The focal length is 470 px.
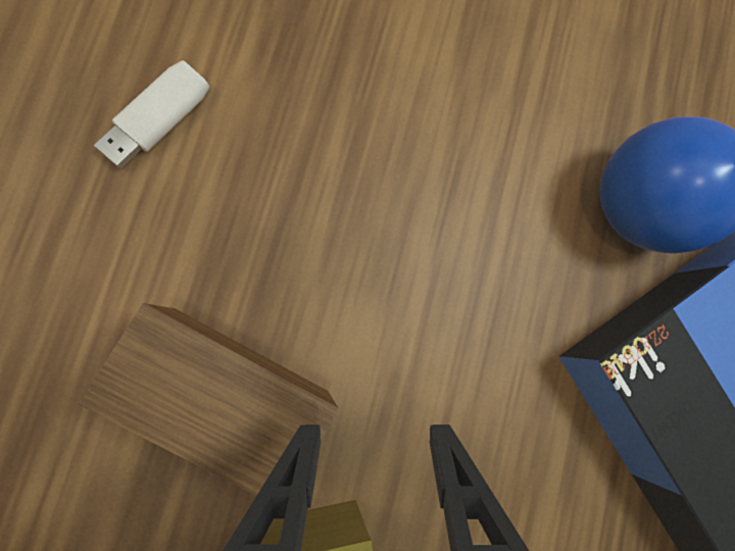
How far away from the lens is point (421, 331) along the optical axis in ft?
0.67

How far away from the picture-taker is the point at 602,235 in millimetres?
224

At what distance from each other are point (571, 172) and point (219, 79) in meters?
0.17

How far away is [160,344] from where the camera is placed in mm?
147

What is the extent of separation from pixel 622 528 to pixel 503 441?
0.07 m

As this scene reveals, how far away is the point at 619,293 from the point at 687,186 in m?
0.06

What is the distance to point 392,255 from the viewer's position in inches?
8.11

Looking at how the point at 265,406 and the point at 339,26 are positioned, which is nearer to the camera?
the point at 265,406

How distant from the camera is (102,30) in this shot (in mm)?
197

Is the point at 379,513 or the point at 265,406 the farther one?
the point at 379,513

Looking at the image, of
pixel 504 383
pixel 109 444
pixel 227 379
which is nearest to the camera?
pixel 227 379

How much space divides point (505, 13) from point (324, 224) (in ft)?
0.46

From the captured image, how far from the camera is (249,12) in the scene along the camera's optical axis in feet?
0.68

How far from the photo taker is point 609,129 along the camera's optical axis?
0.23 meters

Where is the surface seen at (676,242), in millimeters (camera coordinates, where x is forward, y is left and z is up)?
(188, -124, 13)

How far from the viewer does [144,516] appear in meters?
0.18

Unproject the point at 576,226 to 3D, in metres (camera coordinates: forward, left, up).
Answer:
(0.222, -0.099, 0.023)
